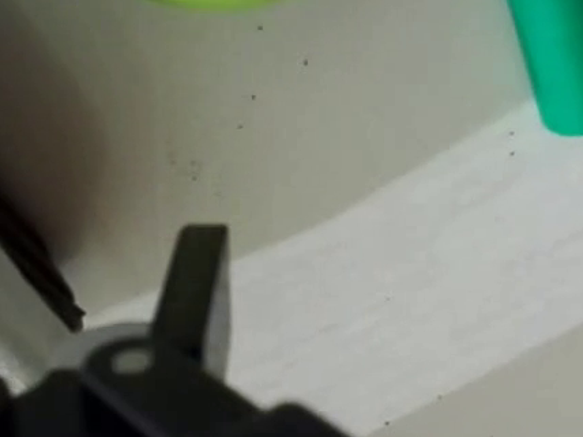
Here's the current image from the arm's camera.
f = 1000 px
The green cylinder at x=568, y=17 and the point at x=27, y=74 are fifteen centimetres apart.
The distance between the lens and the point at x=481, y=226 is thirty-two centimetres.
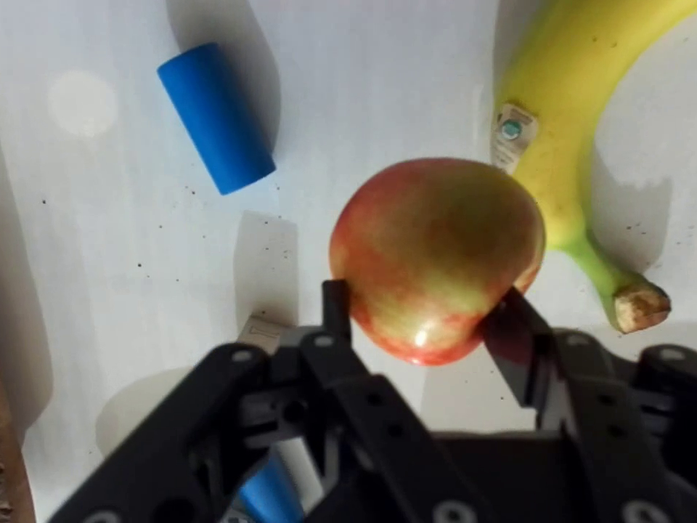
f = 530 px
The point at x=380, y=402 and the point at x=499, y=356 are seven centimetres apart.
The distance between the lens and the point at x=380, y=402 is ten centimetres.
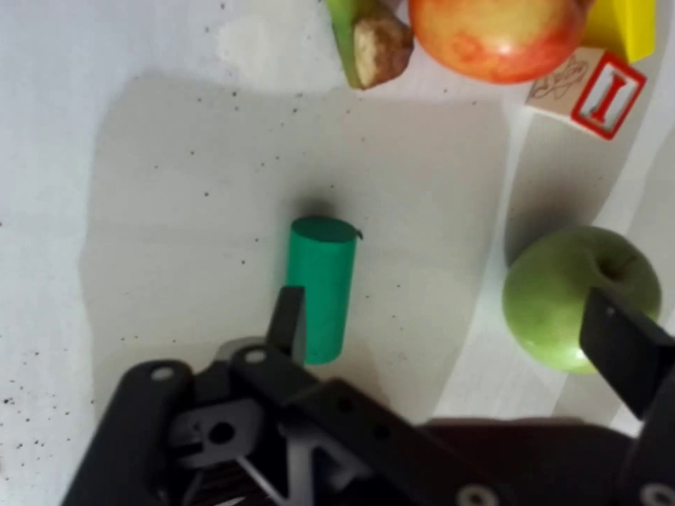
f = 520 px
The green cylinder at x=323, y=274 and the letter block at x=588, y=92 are thirteen centimetres apart.
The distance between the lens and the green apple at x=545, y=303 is twenty-three centimetres.
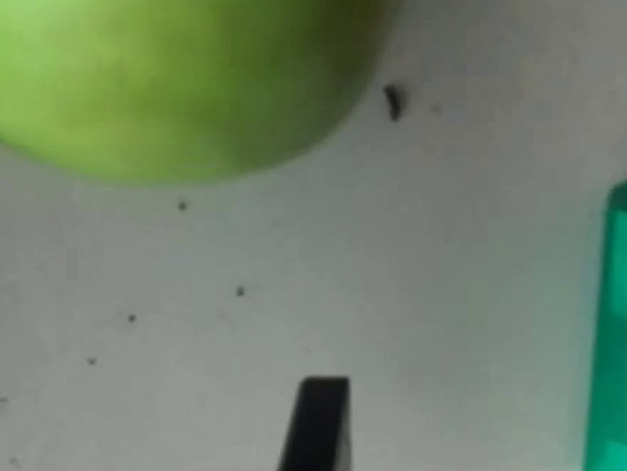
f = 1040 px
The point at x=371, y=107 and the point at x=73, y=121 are six centimetres apart.
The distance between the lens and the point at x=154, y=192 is seventeen centimetres.
